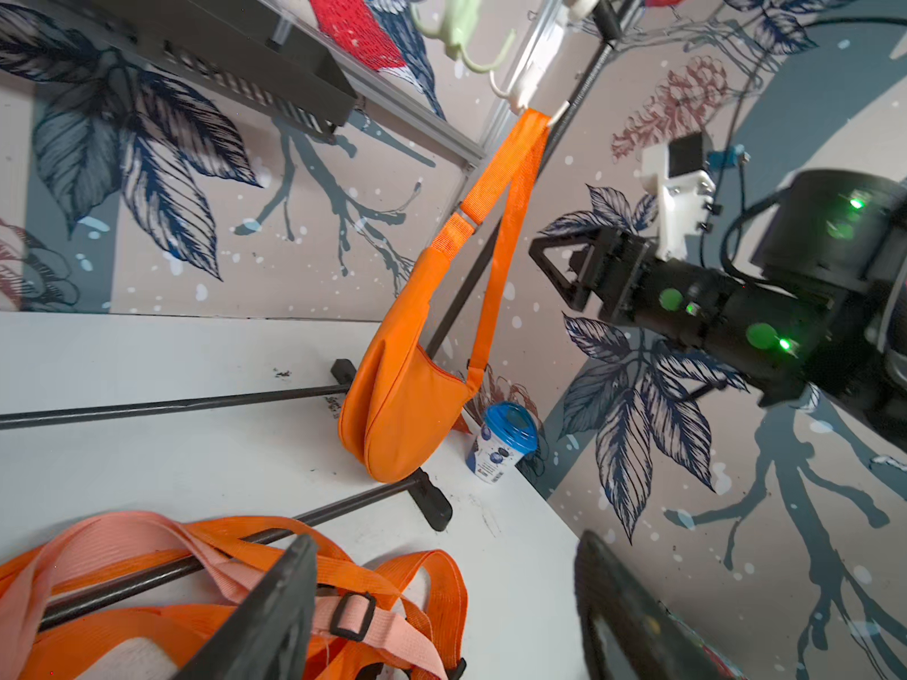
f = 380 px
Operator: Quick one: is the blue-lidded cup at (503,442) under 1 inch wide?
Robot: no
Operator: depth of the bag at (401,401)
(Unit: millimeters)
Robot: The bag at (401,401) is at a depth of 411 millimeters.
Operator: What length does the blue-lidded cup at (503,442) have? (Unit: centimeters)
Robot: The maximum extent of the blue-lidded cup at (503,442) is roughly 13.3 centimeters.
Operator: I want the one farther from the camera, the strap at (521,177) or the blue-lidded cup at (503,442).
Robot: Out of the strap at (521,177) and the blue-lidded cup at (503,442), the one further from the camera is the blue-lidded cup.
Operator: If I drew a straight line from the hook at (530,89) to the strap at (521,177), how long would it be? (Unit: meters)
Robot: The 3D distance between the hook at (530,89) and the strap at (521,177) comes to 0.078 meters.
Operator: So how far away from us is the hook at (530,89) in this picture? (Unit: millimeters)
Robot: The estimated depth of the hook at (530,89) from the camera is 383 millimeters.
